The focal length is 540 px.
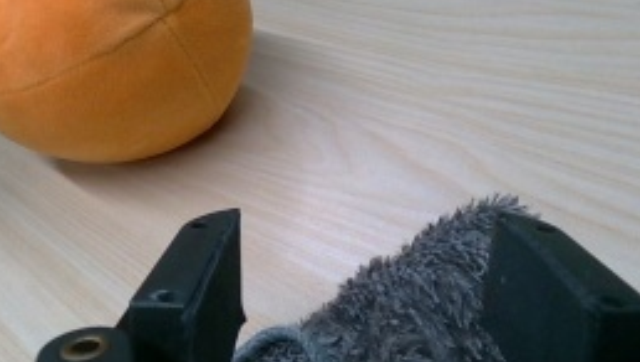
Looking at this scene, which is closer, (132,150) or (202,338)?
(202,338)

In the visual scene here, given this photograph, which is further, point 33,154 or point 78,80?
point 33,154

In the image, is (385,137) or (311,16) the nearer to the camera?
(385,137)

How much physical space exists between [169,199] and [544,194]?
0.15m

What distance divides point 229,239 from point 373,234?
10.8 cm

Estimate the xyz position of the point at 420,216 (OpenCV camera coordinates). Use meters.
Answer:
(0.036, 0.013, 0.195)

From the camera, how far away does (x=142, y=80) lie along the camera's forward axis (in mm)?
201

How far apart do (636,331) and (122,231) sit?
0.645 feet

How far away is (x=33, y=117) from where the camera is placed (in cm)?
20.3

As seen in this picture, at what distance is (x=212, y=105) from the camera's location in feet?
0.74

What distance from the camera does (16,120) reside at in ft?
0.67

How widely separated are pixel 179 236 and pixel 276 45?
0.754ft

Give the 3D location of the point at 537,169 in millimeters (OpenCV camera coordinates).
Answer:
(80, -4, 199)

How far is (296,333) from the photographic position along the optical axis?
141 millimetres

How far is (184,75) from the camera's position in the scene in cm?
20.8

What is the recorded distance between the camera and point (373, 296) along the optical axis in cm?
14.4

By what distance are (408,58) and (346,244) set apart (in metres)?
0.12

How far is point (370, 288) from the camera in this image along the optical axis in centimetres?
14.6

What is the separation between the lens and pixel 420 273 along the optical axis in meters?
0.14

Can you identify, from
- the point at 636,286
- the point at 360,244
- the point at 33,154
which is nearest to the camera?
the point at 636,286

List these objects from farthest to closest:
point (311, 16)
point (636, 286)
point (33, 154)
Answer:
point (311, 16) → point (33, 154) → point (636, 286)

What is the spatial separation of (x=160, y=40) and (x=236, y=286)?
0.428ft

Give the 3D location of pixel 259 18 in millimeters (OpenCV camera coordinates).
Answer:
(-37, -98, 332)
